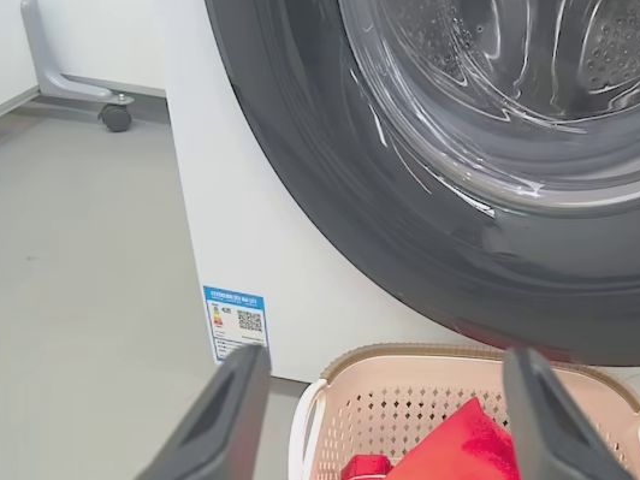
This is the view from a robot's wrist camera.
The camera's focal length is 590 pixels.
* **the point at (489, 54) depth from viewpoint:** 17.2 inches.
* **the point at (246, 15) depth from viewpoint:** 16.4 inches.
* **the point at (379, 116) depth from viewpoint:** 17.0 inches.
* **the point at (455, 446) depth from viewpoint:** 16.3 inches.
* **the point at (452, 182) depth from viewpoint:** 16.8 inches.
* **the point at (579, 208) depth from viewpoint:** 15.6 inches.
